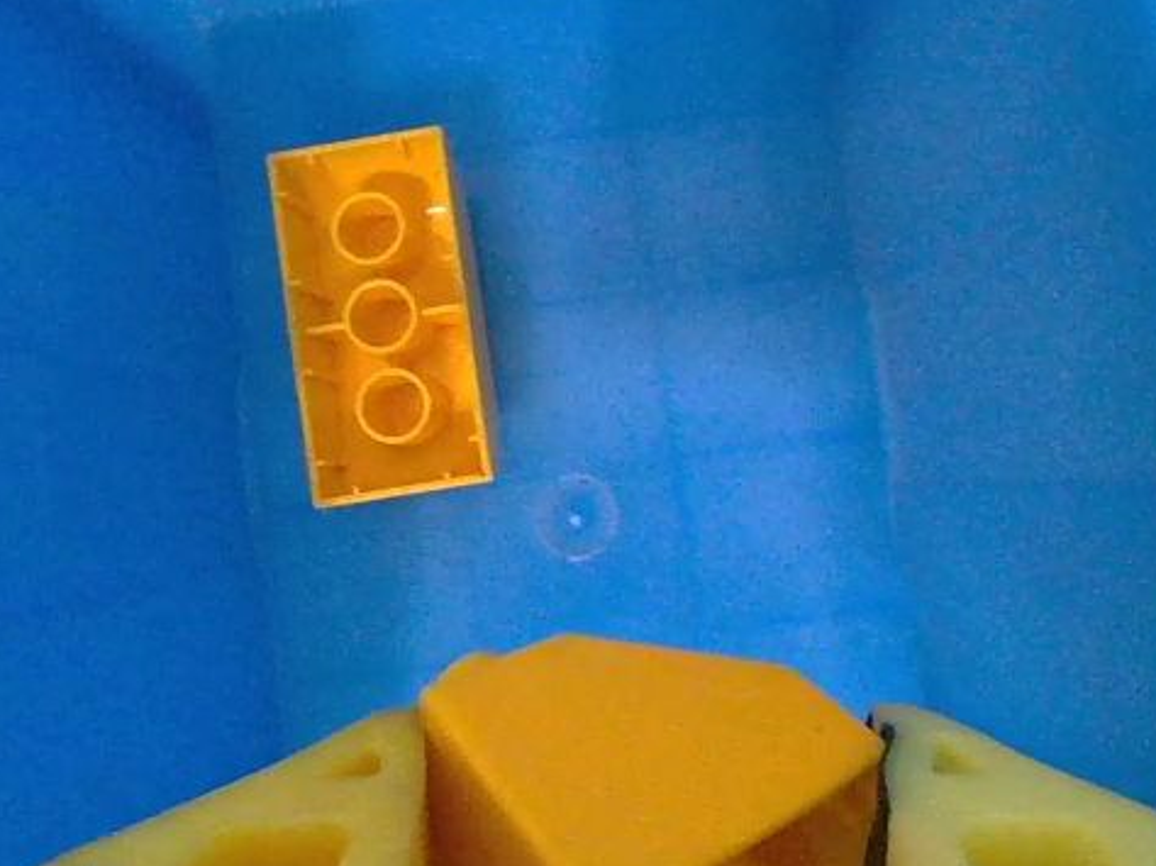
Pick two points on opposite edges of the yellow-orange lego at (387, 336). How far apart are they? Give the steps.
Physical span ≈ 6.3 cm
Endpoints: (360, 140), (409, 491)
Apparent span = √((409 - 360)² + (491 - 140)²) = 354 px
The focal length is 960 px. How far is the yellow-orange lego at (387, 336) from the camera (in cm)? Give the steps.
Distance = focal length × physical span / apparent span = 960 × 6.3 / 354 = 17.1 cm
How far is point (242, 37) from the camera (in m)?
0.194
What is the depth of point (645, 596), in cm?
18.8
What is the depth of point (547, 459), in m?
0.189
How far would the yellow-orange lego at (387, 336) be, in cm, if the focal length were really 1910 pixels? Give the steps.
Distance = focal length × physical span / apparent span = 1910 × 6.3 / 354 = 34.0 cm
